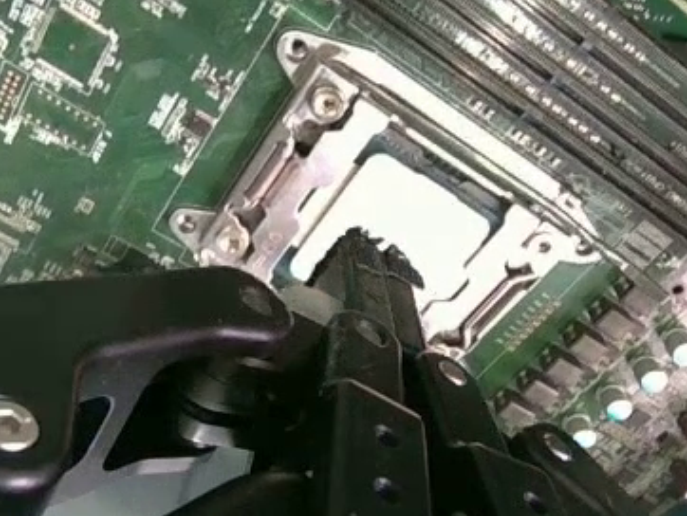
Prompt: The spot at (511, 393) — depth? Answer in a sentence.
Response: Seen from the camera, the spot at (511, 393) lies at a depth of 23.2 cm.

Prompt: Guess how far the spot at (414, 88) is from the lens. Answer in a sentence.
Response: The distance from the camera to the spot at (414, 88) is 18.6 cm.

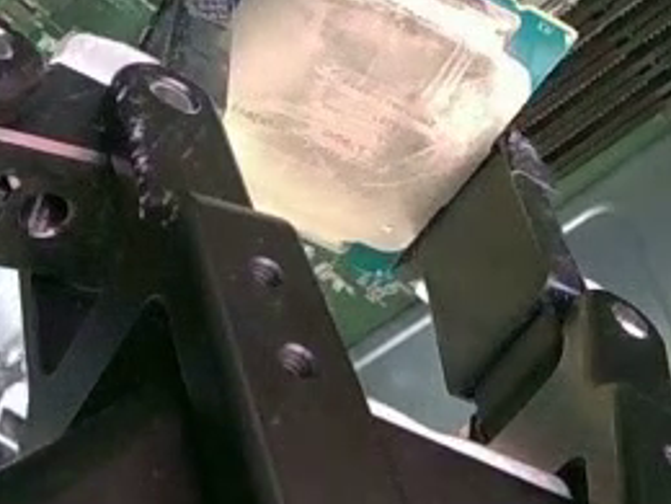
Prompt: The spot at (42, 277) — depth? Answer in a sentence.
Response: Seen from the camera, the spot at (42, 277) lies at a depth of 10.8 cm.

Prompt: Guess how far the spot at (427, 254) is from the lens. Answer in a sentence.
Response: The distance from the camera to the spot at (427, 254) is 15.5 cm.

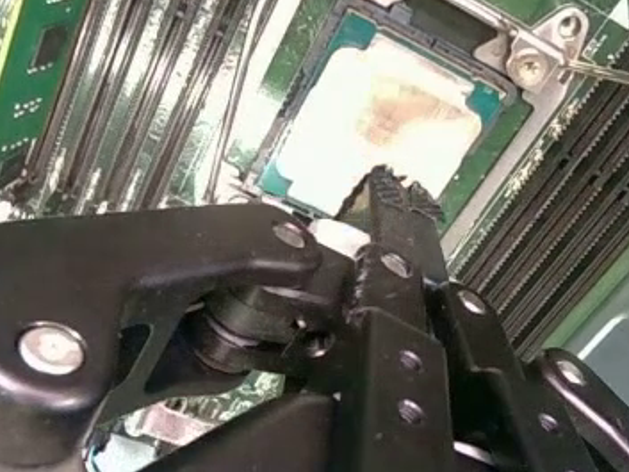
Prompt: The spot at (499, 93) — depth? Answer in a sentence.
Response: Seen from the camera, the spot at (499, 93) lies at a depth of 17.7 cm.

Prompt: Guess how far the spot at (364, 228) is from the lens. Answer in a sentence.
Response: The distance from the camera to the spot at (364, 228) is 14.6 cm.

